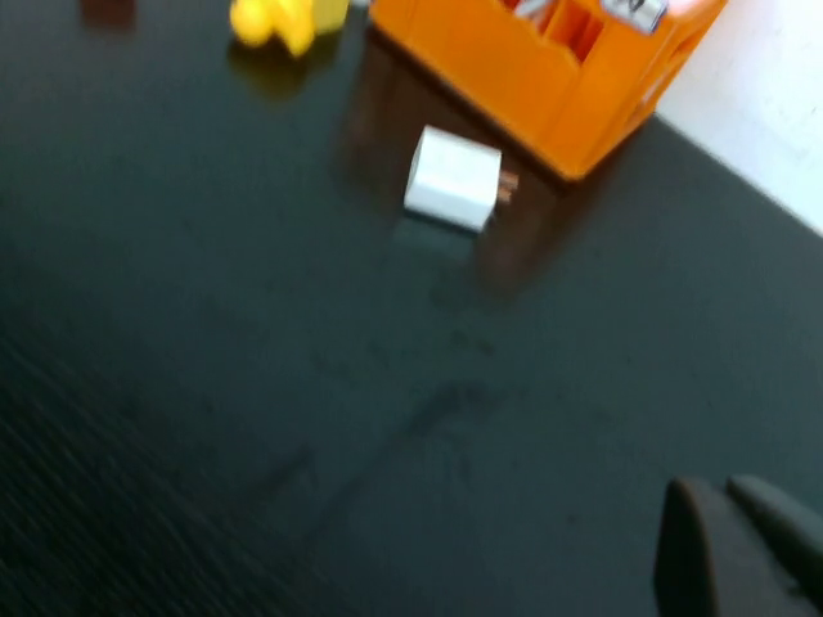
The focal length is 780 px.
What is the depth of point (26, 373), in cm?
36.0
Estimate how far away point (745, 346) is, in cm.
51.5
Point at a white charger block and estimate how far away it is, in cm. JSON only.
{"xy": [455, 170], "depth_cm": 47.9}
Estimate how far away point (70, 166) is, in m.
0.42
